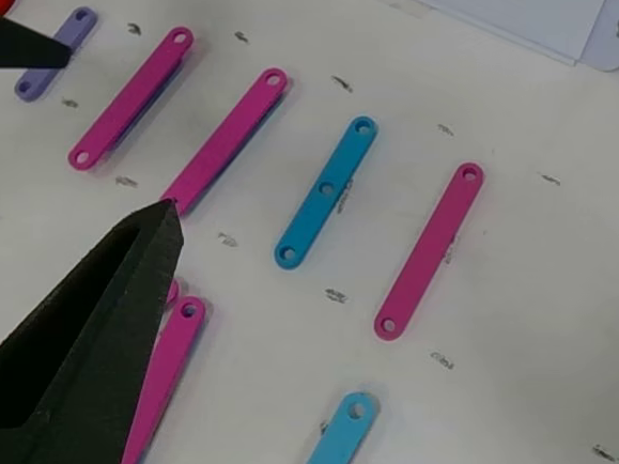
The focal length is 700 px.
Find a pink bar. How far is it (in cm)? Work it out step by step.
Position in the image: (135, 97)
Opposite edges: (76, 168), (189, 30)
Span in pixels = sqrt((189 - 76)^2 + (168 - 30)^2) = 178 px
Physical span ≈ 12.9 cm
Depth = focal length * physical span / span in pixels = 700 * 12.9 / 178 = 50.7 cm
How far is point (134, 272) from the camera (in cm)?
11.5
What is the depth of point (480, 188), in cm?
45.6
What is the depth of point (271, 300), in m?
0.437
